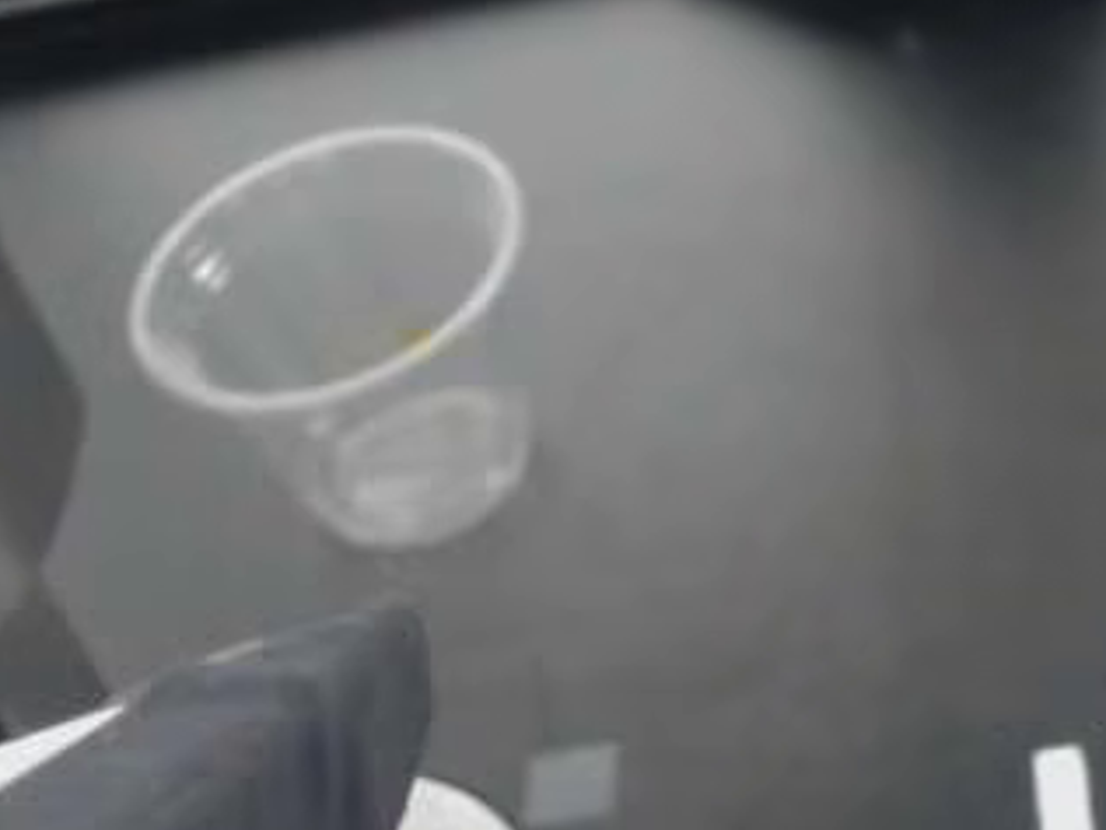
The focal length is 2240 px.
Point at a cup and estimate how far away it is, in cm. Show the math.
Position in the image: (327, 299)
Opposite edges: (322, 136), (335, 528)
Size in pixels = √((335 - 322)² + (528 - 136)²) = 392 px
Actual size ≈ 9.1 cm
Depth = focal length × actual size / size in pixels = 2240 × 9.1 / 392 = 52.0 cm
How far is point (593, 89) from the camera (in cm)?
61.8
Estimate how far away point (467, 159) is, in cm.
51.0
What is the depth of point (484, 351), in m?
0.491
